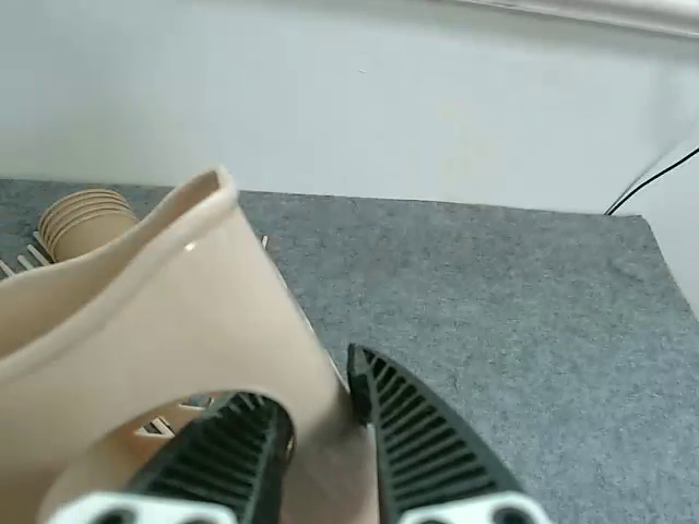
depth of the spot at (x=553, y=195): 24.0 inches
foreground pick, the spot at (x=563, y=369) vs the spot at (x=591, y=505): the spot at (x=591, y=505)
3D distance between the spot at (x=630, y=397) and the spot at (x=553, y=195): 10.0 inches
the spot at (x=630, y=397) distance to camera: 18.4 inches
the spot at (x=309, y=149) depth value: 20.5 inches
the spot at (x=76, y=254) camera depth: 15.9 inches
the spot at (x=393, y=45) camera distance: 17.4 inches
